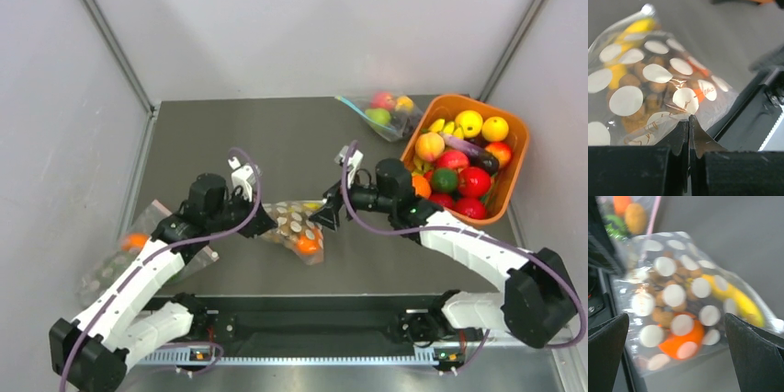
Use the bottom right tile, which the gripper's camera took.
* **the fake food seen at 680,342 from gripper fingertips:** 68 millimeters
